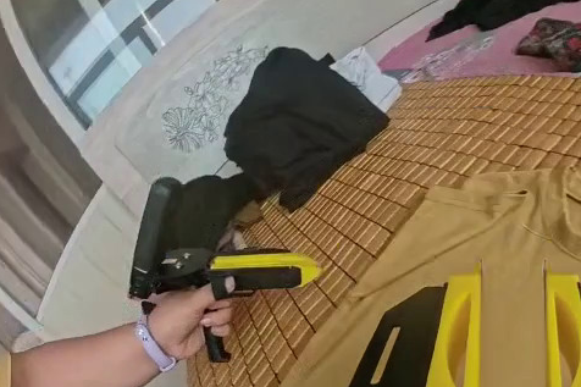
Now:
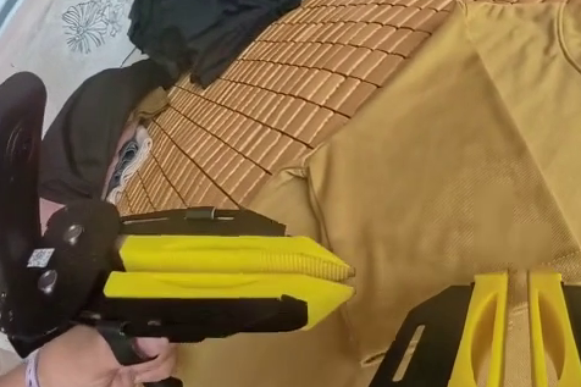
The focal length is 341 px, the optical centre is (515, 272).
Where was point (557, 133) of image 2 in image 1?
[525, 297]
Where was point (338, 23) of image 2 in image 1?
[390, 178]
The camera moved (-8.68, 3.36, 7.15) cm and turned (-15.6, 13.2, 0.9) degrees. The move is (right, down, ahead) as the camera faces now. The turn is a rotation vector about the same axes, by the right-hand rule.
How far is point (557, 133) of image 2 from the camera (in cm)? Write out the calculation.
In image 1: (525, 297)
Lens distortion: too large to triangulate
Depth: about 21.4 cm
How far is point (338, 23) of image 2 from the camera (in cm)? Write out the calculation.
In image 1: (390, 178)
Lens distortion: too large to triangulate
Depth: about 30.9 cm
